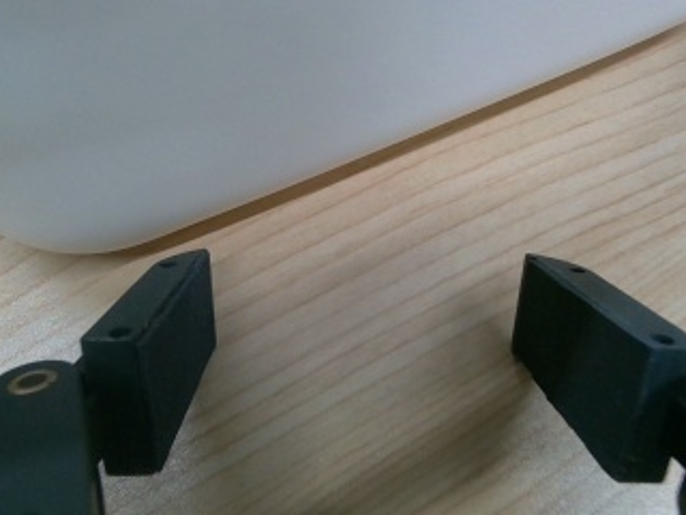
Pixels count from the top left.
[request] Is the distance from the camera to the surface at x=112, y=436 greater than the distance to the surface at x=341, y=211? True or false?
[reply] false
[request] Are the camera and the surface at x=275, y=177 separated by more than 5 in? True or false?
[reply] false
[request] Compute the depth difference, the surface at x=597, y=93 minus the surface at x=601, y=239.
[reply] about 1.0 in
[request] How far does the surface at x=95, y=80 lie from the point of view of this shot?
[reply] about 2.8 in
[request] I need the actual distance from the surface at x=341, y=211 to the surface at x=597, y=93, not the on-screen one.
[reply] about 3.7 in
